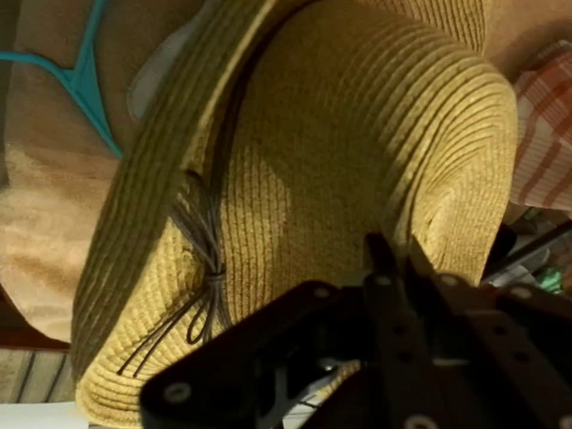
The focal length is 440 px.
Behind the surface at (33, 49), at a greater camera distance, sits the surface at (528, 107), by 2.5 inches.
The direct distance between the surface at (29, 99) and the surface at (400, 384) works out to 15.6 inches.
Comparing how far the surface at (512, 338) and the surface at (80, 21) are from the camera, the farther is the surface at (80, 21).
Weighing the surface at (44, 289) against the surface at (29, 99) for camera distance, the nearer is the surface at (29, 99).
